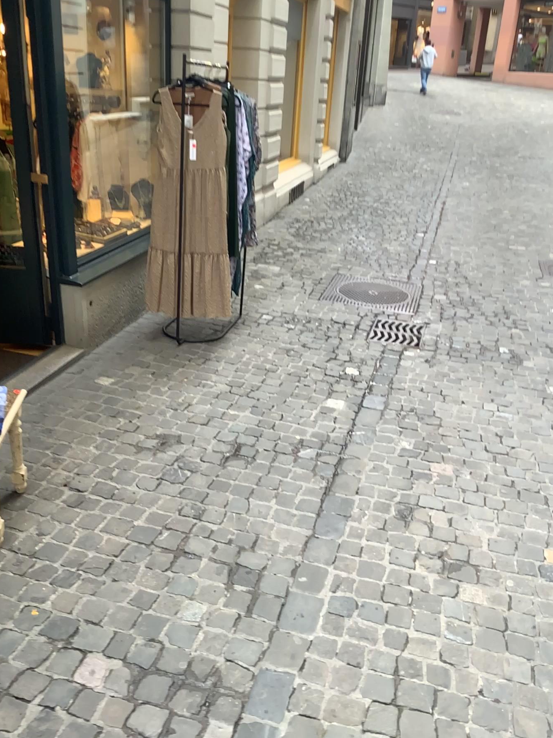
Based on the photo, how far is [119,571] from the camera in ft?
7.67

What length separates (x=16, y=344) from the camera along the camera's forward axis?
159 inches

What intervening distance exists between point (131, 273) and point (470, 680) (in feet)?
10.5

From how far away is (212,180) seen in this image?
13.2ft

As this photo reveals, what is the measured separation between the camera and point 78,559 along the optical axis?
7.82ft

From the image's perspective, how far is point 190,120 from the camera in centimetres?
386

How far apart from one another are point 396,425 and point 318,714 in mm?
1895

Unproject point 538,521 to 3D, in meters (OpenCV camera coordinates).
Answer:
(1.11, 0.65, 2.79)

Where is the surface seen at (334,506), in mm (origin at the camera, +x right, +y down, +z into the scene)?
(245, 584, 2819)

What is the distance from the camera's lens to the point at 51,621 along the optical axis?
2112 millimetres

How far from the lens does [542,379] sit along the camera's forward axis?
4310 mm

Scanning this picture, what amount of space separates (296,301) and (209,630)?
3.13 metres

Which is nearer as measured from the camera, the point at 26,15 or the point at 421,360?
the point at 26,15

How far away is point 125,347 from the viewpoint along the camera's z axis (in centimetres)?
425

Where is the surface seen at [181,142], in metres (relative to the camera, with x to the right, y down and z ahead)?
(-0.56, -1.35, 3.89)

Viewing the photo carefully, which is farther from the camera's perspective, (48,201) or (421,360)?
(421,360)

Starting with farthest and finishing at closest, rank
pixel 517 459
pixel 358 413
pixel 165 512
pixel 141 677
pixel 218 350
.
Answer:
pixel 218 350 → pixel 358 413 → pixel 517 459 → pixel 165 512 → pixel 141 677

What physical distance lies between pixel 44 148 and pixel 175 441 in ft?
5.91

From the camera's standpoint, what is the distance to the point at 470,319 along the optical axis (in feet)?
16.0

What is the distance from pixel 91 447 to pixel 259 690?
1545 millimetres

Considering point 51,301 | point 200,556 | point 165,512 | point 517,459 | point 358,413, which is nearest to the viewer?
point 200,556

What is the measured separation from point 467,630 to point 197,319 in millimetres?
2682
